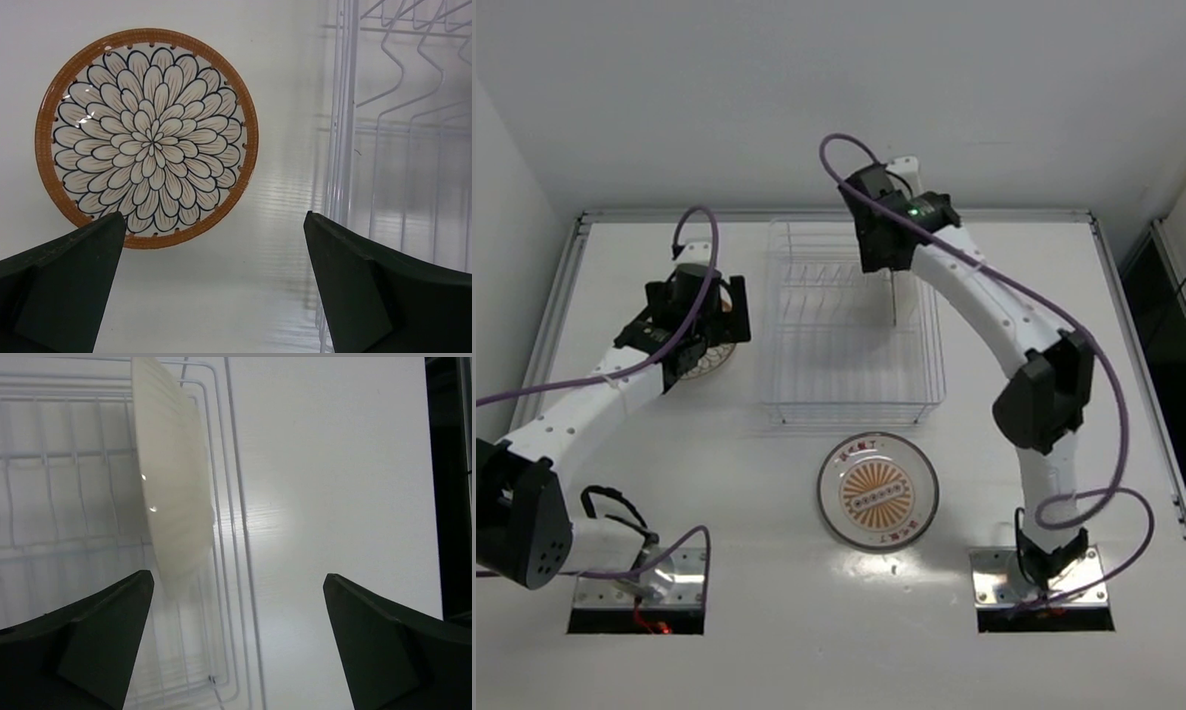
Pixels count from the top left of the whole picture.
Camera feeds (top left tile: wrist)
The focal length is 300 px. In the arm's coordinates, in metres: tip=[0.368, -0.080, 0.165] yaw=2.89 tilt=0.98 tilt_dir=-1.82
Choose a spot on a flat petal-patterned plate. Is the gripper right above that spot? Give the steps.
Flat petal-patterned plate: at (147, 138)
Spot straight below the gripper: (218, 216)
Offset right in the picture ≈ -0.072 m
Offset up in the picture ≈ 0.079 m
Picture right, in the arm's axes = (cos(yaw), sin(yaw)) = (cos(2.89), sin(2.89)) = (-0.969, 0.249)
Picture up, in the arm's axes = (-sin(yaw), cos(yaw)) = (-0.249, -0.969)
Move = offset right * picture right + offset up * picture up = -0.072 * (-0.969, 0.249) + 0.079 * (-0.249, -0.969) = (0.050, -0.094) m
Goal = tip + move = (0.368, -0.080) + (0.050, -0.094) = (0.418, -0.174) m
Distance to move = sqrt(0.050^2 + (-0.094)^2) = 0.106 m
Lined up (within 0.02 m)? 0.106 >= 0.02, so no
